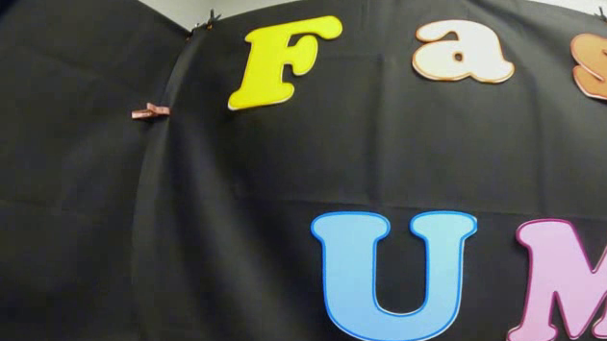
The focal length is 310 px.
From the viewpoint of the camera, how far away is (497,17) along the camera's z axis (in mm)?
605

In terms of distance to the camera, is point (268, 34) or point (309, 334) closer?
point (309, 334)

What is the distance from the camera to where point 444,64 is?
0.607 metres

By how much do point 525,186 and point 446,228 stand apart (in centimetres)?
18.9

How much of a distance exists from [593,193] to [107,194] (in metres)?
1.111

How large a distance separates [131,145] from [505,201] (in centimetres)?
91.5

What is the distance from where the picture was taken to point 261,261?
0.624m

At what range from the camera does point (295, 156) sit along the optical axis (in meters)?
0.662

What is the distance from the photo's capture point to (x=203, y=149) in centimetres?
75.4

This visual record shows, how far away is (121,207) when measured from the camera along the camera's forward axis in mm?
712

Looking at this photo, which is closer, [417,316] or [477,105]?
[417,316]

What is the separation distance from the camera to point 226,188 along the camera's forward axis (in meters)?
0.700

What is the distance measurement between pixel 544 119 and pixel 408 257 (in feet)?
1.470

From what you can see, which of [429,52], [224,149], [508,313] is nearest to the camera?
[508,313]

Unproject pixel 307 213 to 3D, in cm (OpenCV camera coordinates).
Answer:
(0.7, 9.9, 61.8)

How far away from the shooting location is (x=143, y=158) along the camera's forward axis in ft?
2.602

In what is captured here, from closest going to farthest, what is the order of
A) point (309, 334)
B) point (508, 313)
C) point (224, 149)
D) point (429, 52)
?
point (508, 313) < point (309, 334) < point (429, 52) < point (224, 149)

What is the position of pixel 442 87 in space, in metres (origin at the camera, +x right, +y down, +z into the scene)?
(0.283, -0.216, 0.598)

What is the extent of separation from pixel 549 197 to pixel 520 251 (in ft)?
0.453

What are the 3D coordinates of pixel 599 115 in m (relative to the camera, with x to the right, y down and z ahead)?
(0.621, -0.189, 0.435)

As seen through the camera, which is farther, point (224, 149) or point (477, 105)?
point (224, 149)

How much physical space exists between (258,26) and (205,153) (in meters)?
0.457

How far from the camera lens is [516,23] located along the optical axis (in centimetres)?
58.2
